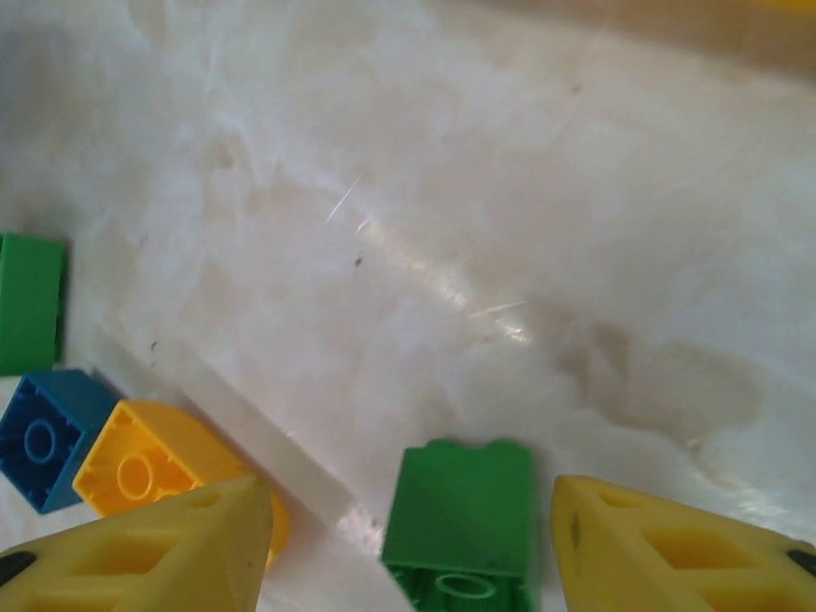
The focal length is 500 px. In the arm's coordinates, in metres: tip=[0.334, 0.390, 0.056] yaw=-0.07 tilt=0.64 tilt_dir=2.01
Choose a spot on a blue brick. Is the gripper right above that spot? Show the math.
Blue brick: at (45, 435)
Where the gripper would land: (444, 474)
Offset right in the image ≈ -0.131 m
Offset up in the image ≈ 0.003 m
Image right, in the arm's axes = (cos(yaw), sin(yaw)) = (cos(-0.07), sin(-0.07)) = (0.998, -0.070)
Image up, in the arm's axes = (-sin(yaw), cos(yaw)) = (0.070, 0.998)
Move = offset right · image right + offset up · image up = -0.131 · (0.998, -0.070) + 0.003 · (0.070, 0.998) = (-0.131, 0.012) m
New position = tip + move = (0.334, 0.390) + (-0.131, 0.012) = (0.203, 0.402) m
Length of the move = √((-0.131)² + 0.012²) = 0.132 m
Lined up (within 0.02 m)? 0.132 ≥ 0.02, so no
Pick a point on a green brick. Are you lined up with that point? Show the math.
Green brick: at (459, 523)
Where the gripper would land: (444, 474)
Offset right in the image ≈ 0.005 m
Offset up in the image ≈ -0.009 m
Image right, in the arm's axes = (cos(yaw), sin(yaw)) = (cos(-0.07), sin(-0.07)) = (0.998, -0.070)
Image up, in the arm's axes = (-sin(yaw), cos(yaw)) = (0.070, 0.998)
Move = offset right · image right + offset up · image up = 0.005 · (0.998, -0.070) + (-0.009) · (0.070, 0.998) = (0.004, -0.009) m
New position = tip + move = (0.334, 0.390) + (0.004, -0.009) = (0.338, 0.381) m
Length of the move = √(0.004² + (-0.009)²) = 0.010 m
Lined up (within 0.02 m)? 0.010 < 0.02, so yes
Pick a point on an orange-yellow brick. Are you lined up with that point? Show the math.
Orange-yellow brick: at (147, 466)
Where the gripper would land: (444, 474)
Offset right in the image ≈ -0.086 m
Offset up in the image ≈ -0.004 m
Image right, in the arm's axes = (cos(yaw), sin(yaw)) = (cos(-0.07), sin(-0.07)) = (0.998, -0.070)
Image up, in the arm's axes = (-sin(yaw), cos(yaw)) = (0.070, 0.998)
Move = offset right · image right + offset up · image up = -0.086 · (0.998, -0.070) + (-0.004) · (0.070, 0.998) = (-0.086, 0.002) m
New position = tip + move = (0.334, 0.390) + (-0.086, 0.002) = (0.248, 0.392) m
Length of the move = √((-0.086)² + 0.002²) = 0.086 m
Lined up (within 0.02 m)? 0.086 ≥ 0.02, so no
